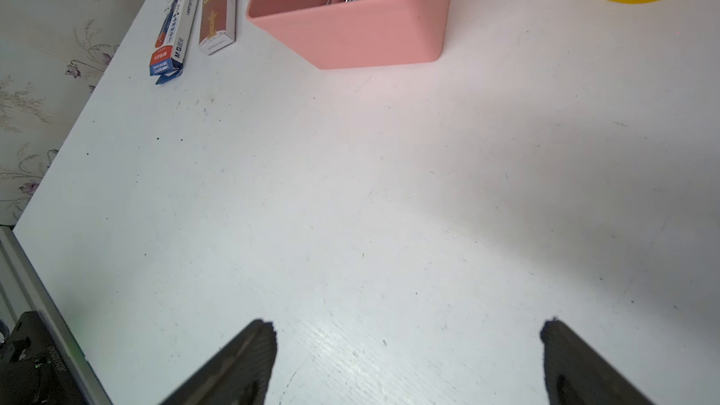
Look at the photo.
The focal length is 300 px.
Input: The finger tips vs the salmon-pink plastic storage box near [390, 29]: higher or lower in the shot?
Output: lower
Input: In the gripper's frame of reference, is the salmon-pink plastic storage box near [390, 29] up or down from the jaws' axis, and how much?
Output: up: 0.074 meters
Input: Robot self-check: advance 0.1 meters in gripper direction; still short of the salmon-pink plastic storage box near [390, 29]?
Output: yes
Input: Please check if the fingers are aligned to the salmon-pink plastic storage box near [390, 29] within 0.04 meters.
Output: no
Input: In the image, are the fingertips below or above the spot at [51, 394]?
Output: above
